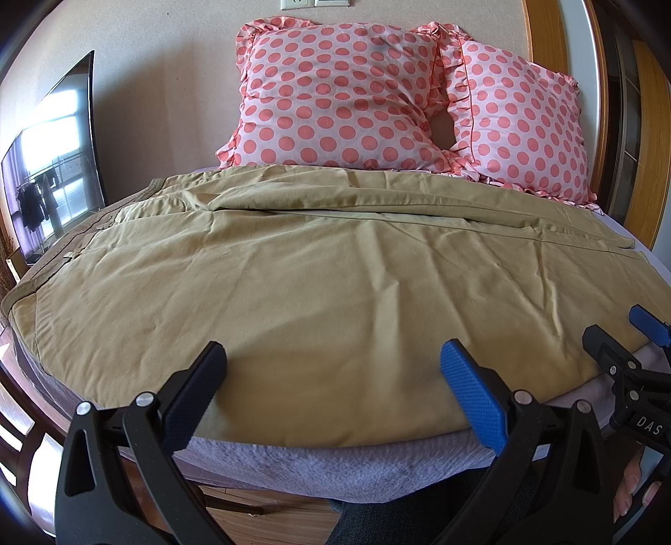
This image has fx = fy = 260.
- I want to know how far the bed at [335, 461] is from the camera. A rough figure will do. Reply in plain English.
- Approximately 3 in.
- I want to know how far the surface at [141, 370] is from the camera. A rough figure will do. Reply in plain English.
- Approximately 4 in.
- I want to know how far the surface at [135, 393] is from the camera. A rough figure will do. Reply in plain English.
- Approximately 3 in.
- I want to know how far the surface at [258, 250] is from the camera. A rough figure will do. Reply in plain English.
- Approximately 8 in.
